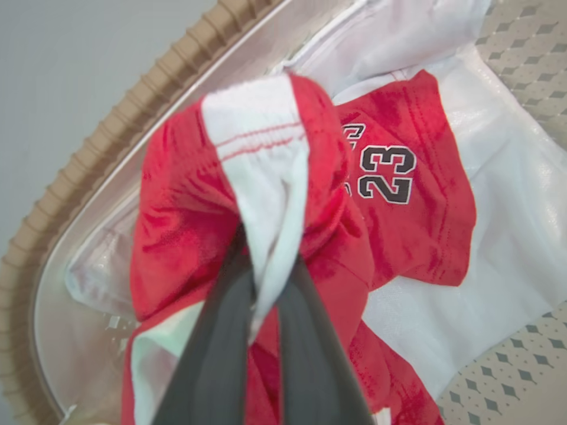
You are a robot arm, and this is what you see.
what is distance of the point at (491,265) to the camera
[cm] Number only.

19.2

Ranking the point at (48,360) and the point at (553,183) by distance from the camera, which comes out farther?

point at (553,183)

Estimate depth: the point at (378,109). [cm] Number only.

18.9

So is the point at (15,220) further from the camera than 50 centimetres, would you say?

No

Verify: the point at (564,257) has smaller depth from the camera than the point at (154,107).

No

